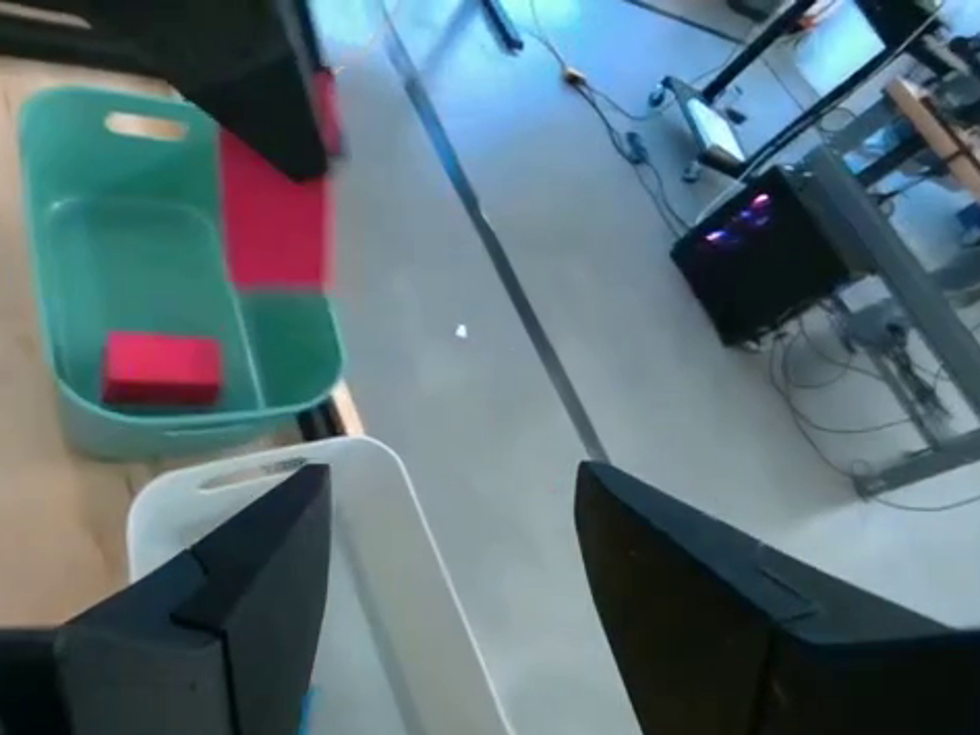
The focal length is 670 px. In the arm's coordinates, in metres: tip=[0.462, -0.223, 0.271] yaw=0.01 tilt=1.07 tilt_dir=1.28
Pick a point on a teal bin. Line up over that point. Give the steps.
Teal bin: pixel (125, 214)
Spot straight below the gripper: (132, 723)
Error right in the image ≈ -0.074 m
Error up in the image ≈ 0.287 m
Image right, in the arm's axes = (cos(yaw), sin(yaw)) = (cos(0.01), sin(0.01)) = (1.000, 0.010)
Image up, in the arm's axes = (-sin(yaw), cos(yaw)) = (-0.010, 1.000)
Move = error right · image right + error up · image up = -0.074 · (1.000, 0.010) + 0.287 · (-0.010, 1.000) = (-0.077, 0.286) m
New position = tip + move = (0.462, -0.223) + (-0.077, 0.286) = (0.385, 0.063) m
Distance to move = √((-0.077)² + 0.286²) = 0.296 m
Lined up before moving (within 0.02 m)? 0.296 ≥ 0.02, so no
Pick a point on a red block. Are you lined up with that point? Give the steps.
Red block: pixel (162, 369)
Spot straight below the gripper: (132, 723)
Error right in the image ≈ -0.029 m (measured parallel to the ground, though from here the point appears right of the landing spot)
Error up in the image ≈ 0.162 m
Image right, in the arm's axes = (cos(yaw), sin(yaw)) = (cos(0.01), sin(0.01)) = (1.000, 0.010)
Image up, in the arm's axes = (-sin(yaw), cos(yaw)) = (-0.010, 1.000)
Move = error right · image right + error up · image up = -0.029 · (1.000, 0.010) + 0.162 · (-0.010, 1.000) = (-0.031, 0.162) m
New position = tip + move = (0.462, -0.223) + (-0.031, 0.162) = (0.431, -0.061) m
Distance to move = √((-0.031)² + 0.162²) = 0.165 m
Lined up (within 0.02 m)? 0.165 ≥ 0.02, so no
